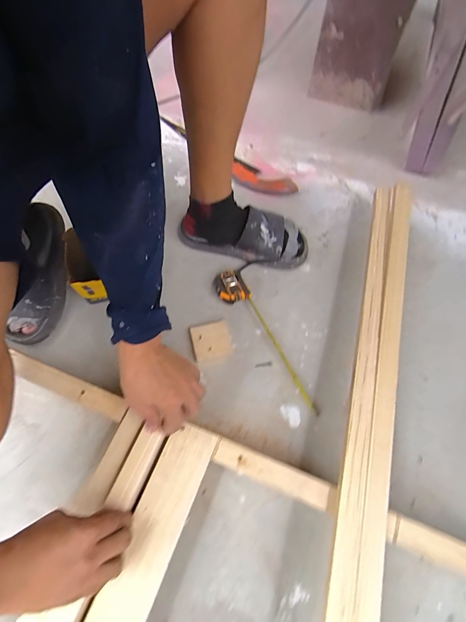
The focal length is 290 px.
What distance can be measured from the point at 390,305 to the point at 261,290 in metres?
0.243

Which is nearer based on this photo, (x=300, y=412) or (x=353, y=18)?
(x=300, y=412)

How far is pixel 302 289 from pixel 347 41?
1.973ft

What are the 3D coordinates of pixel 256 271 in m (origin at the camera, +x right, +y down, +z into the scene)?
(0.050, -0.085, 0.637)

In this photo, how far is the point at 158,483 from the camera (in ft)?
1.402

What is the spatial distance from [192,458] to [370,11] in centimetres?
96.4

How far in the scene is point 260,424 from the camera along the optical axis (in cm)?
51.7

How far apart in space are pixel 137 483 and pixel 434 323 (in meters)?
0.598

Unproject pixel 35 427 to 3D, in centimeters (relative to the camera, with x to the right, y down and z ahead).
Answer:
(-34.8, 20.4, 51.7)

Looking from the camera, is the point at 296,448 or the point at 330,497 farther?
the point at 296,448

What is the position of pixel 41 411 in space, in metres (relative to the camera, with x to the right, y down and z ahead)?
(-0.342, 0.179, 0.527)

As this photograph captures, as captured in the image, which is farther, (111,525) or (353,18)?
(353,18)

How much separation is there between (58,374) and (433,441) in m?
0.642

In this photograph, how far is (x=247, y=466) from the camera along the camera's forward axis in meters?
0.431

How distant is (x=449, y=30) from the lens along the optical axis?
499mm

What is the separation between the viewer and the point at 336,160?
780 mm

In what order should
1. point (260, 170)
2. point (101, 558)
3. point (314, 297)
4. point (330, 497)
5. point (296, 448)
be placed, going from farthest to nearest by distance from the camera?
point (260, 170) → point (314, 297) → point (296, 448) → point (330, 497) → point (101, 558)

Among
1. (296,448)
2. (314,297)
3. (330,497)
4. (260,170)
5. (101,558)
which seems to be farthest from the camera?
(260,170)

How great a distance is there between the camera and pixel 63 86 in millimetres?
244

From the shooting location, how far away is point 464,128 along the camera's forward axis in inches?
22.36

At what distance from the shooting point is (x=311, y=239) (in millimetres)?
680

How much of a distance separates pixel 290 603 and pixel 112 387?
16.69 inches

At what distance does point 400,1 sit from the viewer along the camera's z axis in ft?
1.985
